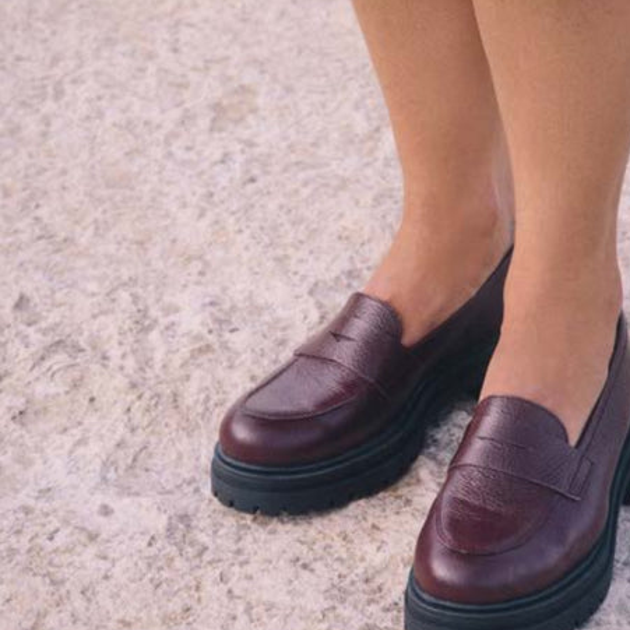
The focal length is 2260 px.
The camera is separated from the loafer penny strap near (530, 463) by 1.31 m.
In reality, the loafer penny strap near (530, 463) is 0.03 m wide.
